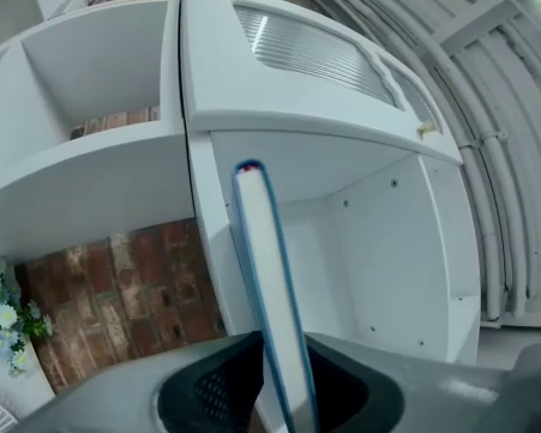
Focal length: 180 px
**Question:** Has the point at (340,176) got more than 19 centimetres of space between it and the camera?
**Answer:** yes

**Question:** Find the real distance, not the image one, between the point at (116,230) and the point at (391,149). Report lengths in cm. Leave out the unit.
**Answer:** 43.5

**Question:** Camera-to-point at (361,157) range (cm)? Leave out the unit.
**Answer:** 23.2

